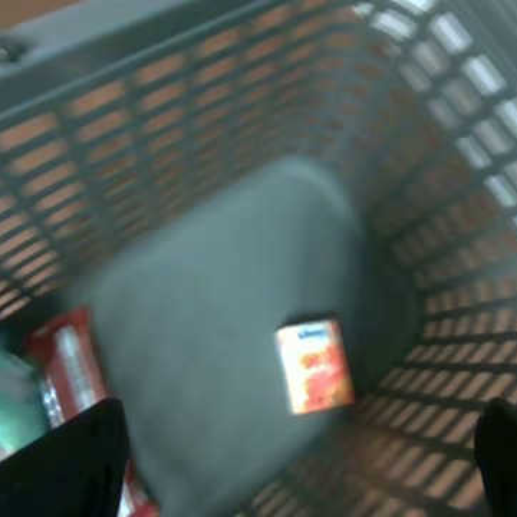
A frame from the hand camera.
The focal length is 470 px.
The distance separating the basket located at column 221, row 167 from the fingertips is 0.320 metres.
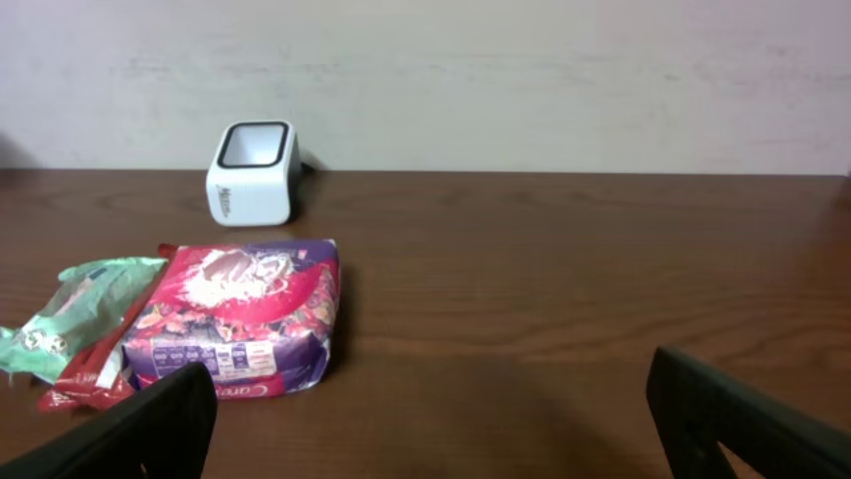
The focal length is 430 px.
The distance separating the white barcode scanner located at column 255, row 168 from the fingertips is 0.425 metres.
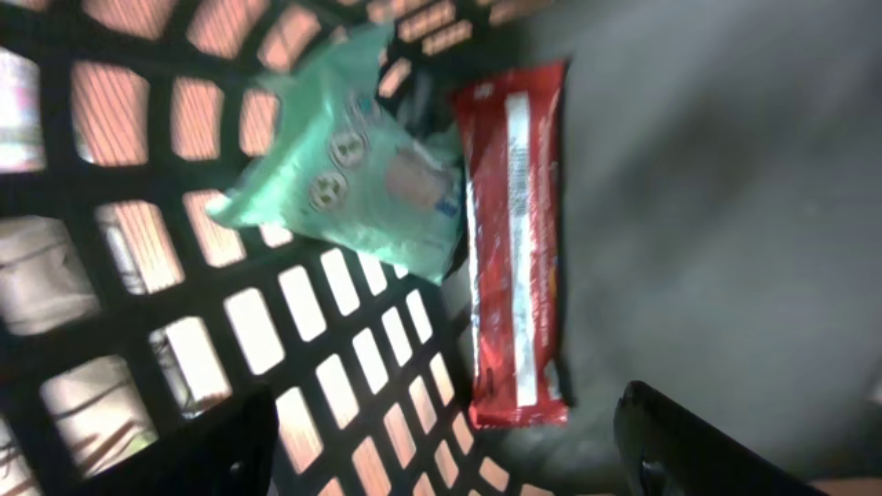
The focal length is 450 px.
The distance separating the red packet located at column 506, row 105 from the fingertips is 0.148 metres.
